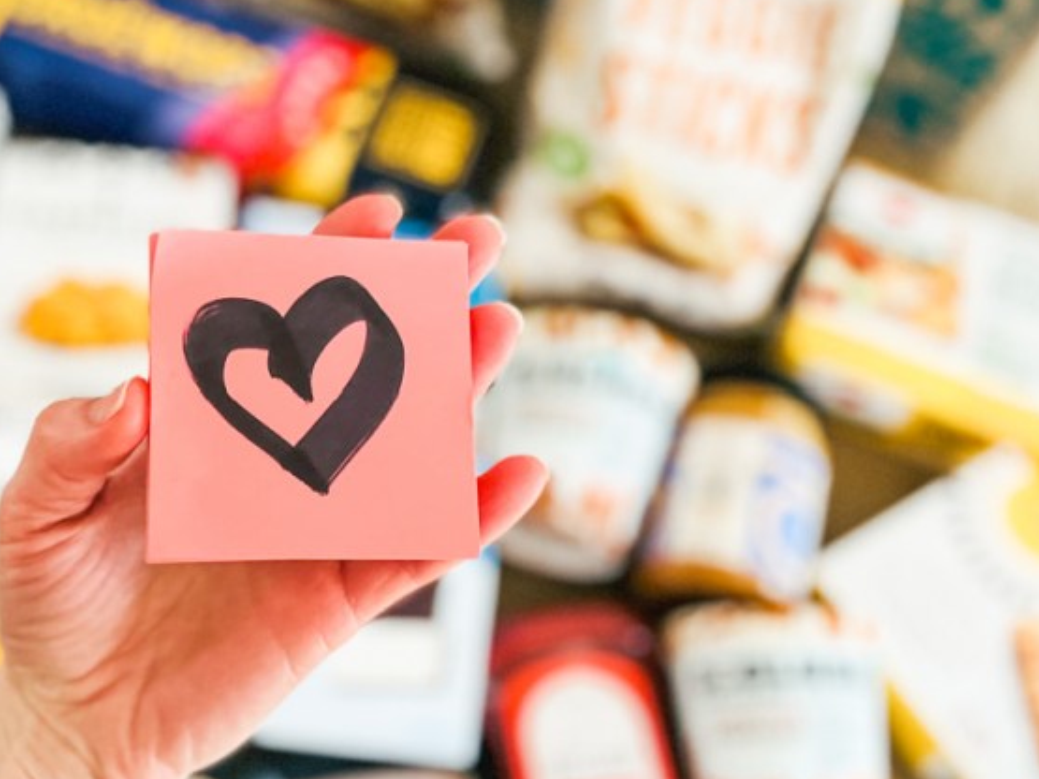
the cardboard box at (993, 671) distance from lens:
63.7 centimeters
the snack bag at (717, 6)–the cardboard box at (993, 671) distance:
26.6 centimeters
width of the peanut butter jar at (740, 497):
8.4 centimeters
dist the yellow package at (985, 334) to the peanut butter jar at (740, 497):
12.4 centimeters
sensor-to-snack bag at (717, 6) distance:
67.1 centimeters
